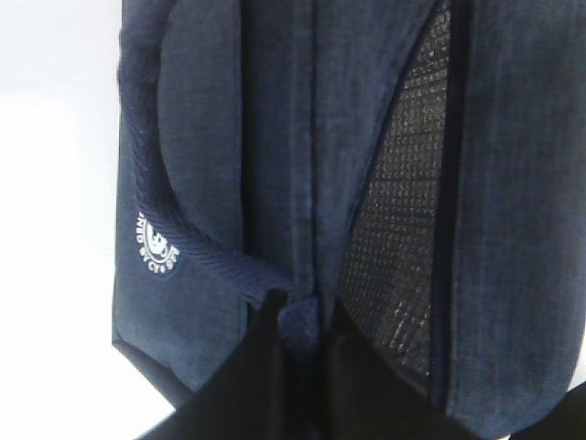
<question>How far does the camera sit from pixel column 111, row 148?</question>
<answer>Estimated at 29.8 cm.</answer>
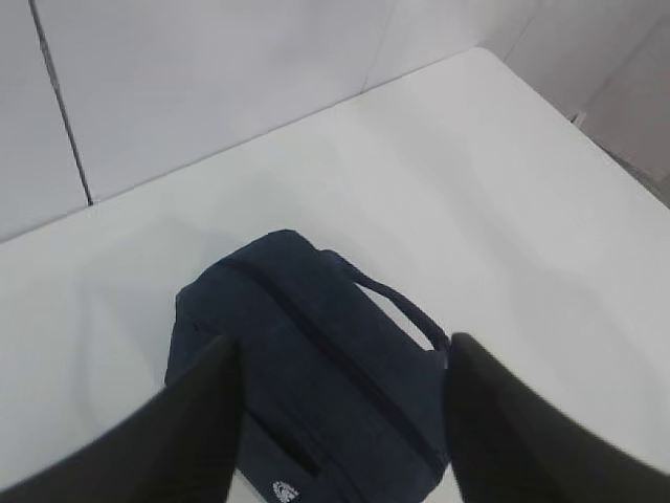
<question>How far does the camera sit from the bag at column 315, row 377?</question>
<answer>Estimated at 35.0 cm.</answer>
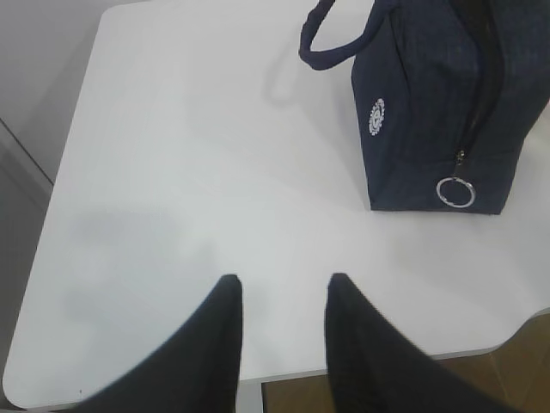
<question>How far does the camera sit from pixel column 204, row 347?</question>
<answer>Estimated at 8.0 cm.</answer>
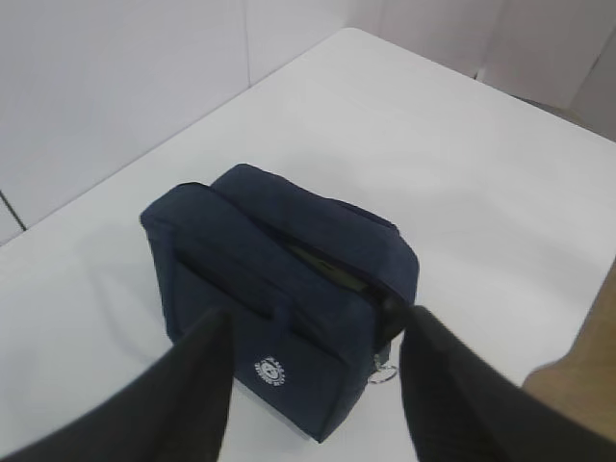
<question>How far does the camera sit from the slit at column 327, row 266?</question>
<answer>Estimated at 37.2 cm.</answer>
